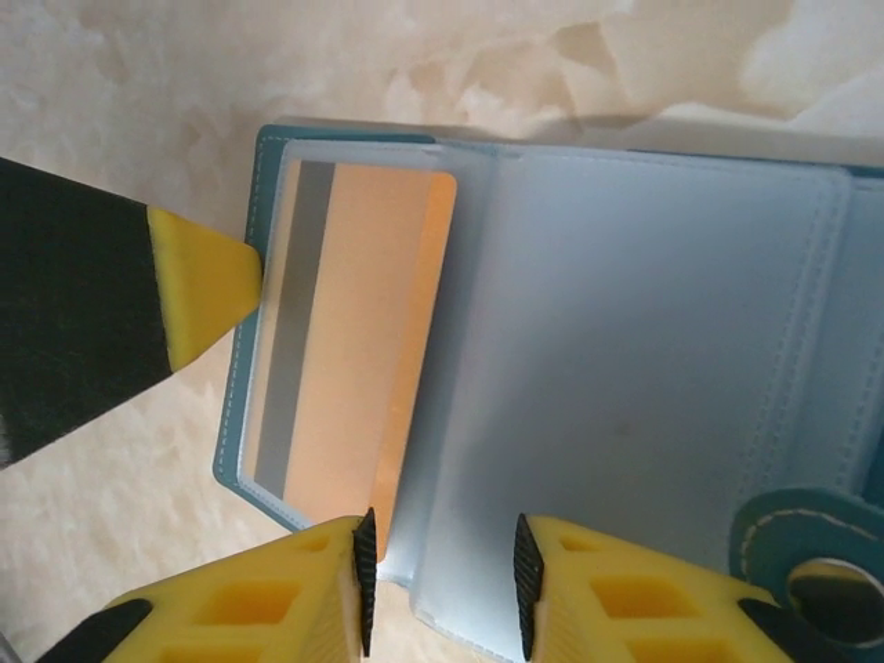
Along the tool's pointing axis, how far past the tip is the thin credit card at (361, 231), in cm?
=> 5.2
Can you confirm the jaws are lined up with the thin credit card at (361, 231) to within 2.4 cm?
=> No.
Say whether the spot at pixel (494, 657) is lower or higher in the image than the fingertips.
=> Lower.
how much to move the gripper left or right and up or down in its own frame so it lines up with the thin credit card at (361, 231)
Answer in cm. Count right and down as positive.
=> -1.9, -4.1
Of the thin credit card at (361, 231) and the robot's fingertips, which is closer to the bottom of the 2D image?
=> The robot's fingertips.
